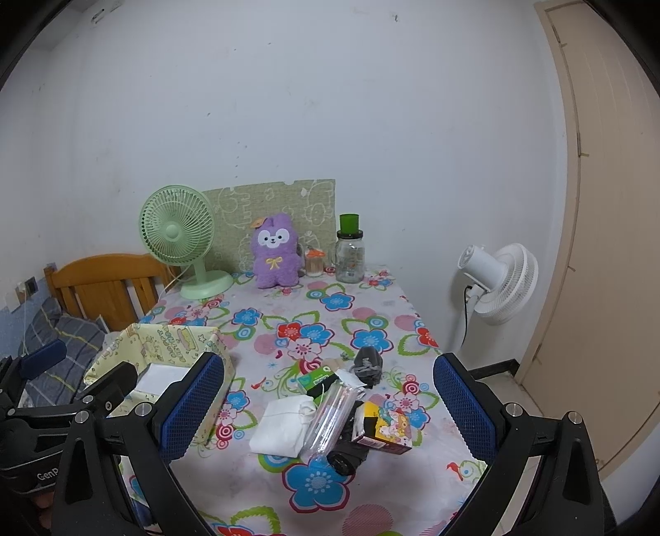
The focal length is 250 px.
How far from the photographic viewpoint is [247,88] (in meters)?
0.587

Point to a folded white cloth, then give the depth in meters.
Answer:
(285, 425), 0.273 meters

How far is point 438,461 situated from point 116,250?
1.165m

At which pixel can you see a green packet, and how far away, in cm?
[318, 377], 34.8 cm

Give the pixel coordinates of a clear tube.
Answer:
[330,417]

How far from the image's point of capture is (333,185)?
0.742 m

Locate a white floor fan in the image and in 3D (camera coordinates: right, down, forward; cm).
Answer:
[501, 280], at (55.5, -0.5, 67.5)

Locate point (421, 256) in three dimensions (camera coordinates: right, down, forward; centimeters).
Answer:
(33.0, -9.1, 85.1)

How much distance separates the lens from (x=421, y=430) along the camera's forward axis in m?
0.284

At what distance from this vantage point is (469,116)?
25.27 inches

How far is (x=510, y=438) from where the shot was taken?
50 millimetres

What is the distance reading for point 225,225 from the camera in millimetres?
769

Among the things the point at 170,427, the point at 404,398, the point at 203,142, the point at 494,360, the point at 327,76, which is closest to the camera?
the point at 170,427

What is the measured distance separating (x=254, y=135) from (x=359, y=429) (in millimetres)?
779

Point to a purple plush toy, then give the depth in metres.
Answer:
(275,252), 0.694 metres

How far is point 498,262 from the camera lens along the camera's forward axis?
68.8cm

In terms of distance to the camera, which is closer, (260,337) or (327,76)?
(260,337)

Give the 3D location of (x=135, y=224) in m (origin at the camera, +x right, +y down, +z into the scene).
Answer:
(-0.710, -0.216, 0.723)

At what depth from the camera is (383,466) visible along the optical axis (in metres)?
0.242

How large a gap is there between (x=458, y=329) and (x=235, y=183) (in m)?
1.045

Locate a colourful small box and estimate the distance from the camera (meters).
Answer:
[390, 427], 0.260 meters

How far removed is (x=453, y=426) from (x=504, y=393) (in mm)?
1193

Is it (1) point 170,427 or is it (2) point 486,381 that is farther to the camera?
(2) point 486,381
